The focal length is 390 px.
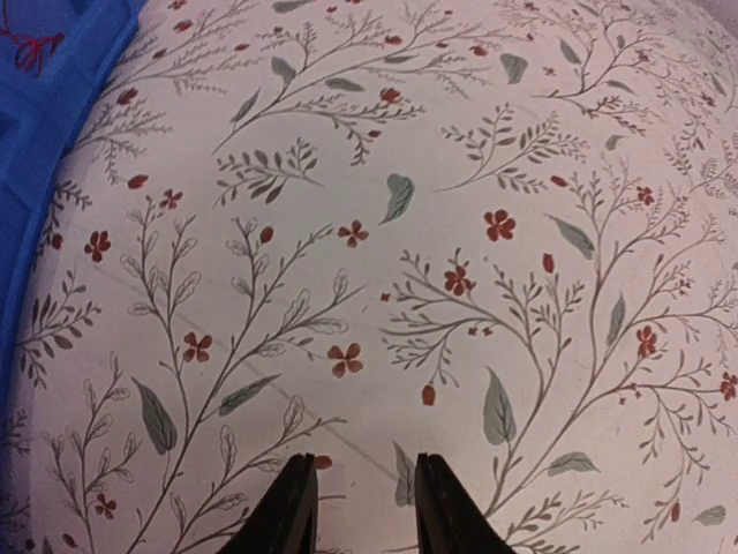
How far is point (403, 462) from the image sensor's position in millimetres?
140

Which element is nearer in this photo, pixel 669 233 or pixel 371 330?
pixel 371 330

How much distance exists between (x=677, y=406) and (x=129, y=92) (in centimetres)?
36.1

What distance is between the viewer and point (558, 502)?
0.436 ft

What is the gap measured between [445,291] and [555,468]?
0.091 metres

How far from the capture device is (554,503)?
0.133m

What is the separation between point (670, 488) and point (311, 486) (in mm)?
177

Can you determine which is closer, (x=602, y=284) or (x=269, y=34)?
(x=602, y=284)

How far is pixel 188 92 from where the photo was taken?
0.201 metres

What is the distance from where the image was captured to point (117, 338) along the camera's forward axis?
0.497 feet

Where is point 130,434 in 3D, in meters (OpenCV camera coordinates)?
(-0.100, 0.069, 0.137)

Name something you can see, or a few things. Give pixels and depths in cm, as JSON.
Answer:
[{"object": "bin", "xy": [46, 127], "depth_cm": 14.5}]

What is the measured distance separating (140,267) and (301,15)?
0.640 ft

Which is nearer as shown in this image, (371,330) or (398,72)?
(371,330)

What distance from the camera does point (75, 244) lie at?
16.6cm

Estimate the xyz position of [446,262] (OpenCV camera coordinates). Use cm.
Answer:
(3.5, -0.4, 16.8)

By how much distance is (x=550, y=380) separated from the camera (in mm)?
152

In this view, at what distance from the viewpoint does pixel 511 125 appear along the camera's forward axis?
198 millimetres
